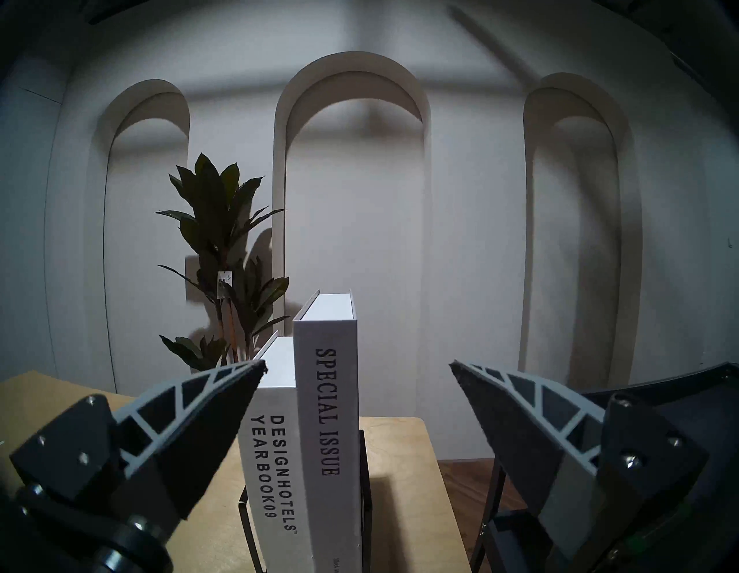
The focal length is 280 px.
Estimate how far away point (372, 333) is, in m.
1.620
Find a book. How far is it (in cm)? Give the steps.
Position in the image: (324, 327)
Endpoints: (300, 433), (359, 431)
Size in pixels = sqrt((359 - 300)^2 + (433 - 431)^2) = 59 px
Physical size ≈ 3.9 cm
Depth = focal length * physical size / size in pixels = 280 * 3.9 / 59 = 18.5 cm
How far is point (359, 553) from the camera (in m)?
0.192
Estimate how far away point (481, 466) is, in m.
1.423
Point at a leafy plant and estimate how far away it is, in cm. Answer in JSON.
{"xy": [216, 229], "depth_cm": 116.1}
